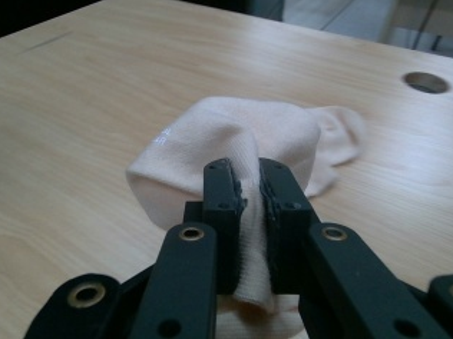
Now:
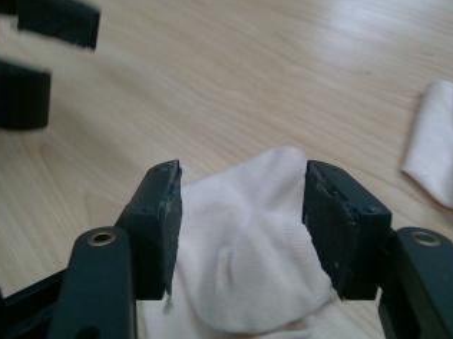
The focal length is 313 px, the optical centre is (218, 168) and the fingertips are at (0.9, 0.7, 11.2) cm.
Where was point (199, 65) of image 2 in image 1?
[89, 114]
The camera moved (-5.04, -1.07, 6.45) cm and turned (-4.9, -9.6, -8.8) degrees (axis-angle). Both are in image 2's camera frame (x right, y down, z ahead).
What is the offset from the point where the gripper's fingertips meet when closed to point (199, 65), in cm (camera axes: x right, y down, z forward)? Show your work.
Same point in image 1: (89, 114)
Lens distortion: small
With the camera's turn undone = (89, 114) rotated by (4.9, 9.6, 8.8) degrees = (156, 75)
Parallax in x = 156 − 199 = -43 px
Pixels from centre = 156 − 218 = -62 px
Depth = (focal length × move right − pixels from centre × move ahead) / parallax = (313 × (-5.04) − (-62) × 6.45) / (-43) = (-1577.52 − (-399.9)) / (-43) = -1177.62 / (-43) = 27.4 cm
Right of the camera = (x − centre x) × depth / focal length = (199 − 218) × 27.4 / 313 = -1.7 cm
Down from the camera = (y − centre y) × depth / focal length = (65 − 168) × 27.4 / 313 = -9.0 cm
From the fingertips = (right, down, depth) − fingertips = (-1.7, -9.0, 27.4) − (0.9, 0.7, 11.2) = (-2.6, -9.7, 16.2) cm
Between the fingers? no
